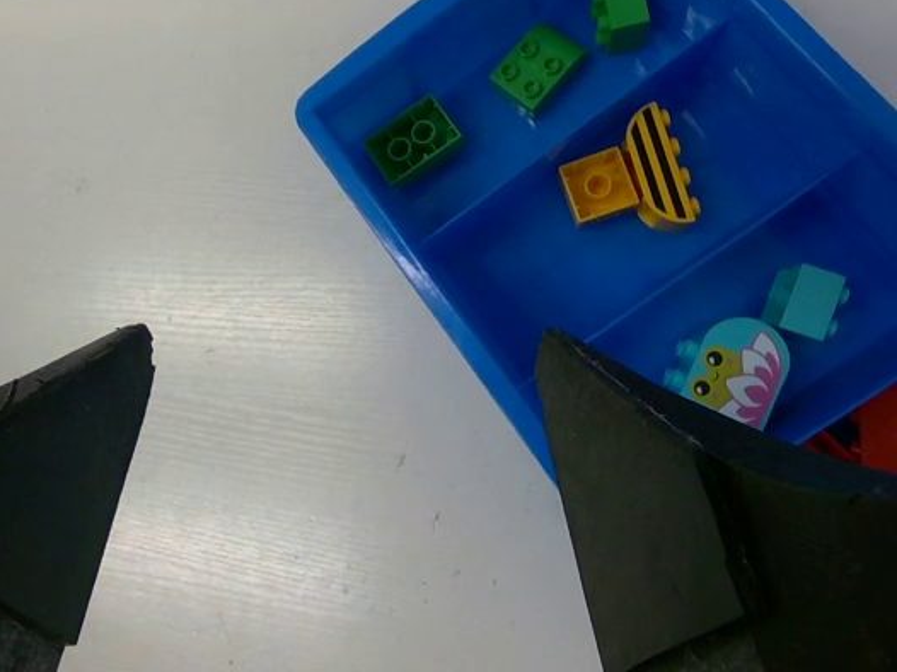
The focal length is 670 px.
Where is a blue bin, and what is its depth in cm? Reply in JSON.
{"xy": [394, 219], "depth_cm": 30.8}
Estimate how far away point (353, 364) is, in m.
0.39
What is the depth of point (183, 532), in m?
0.40
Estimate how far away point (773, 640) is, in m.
0.07
